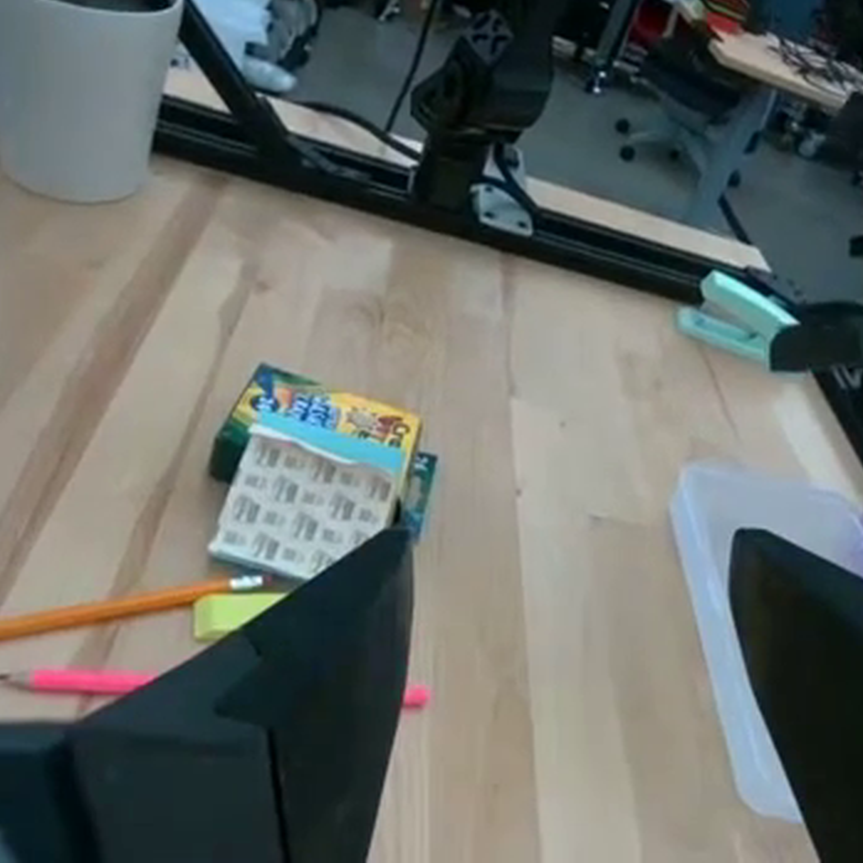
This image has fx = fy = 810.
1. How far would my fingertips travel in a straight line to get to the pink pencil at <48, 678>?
28.5 cm
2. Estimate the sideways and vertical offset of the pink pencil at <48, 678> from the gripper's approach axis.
left 18.5 cm and down 14.7 cm
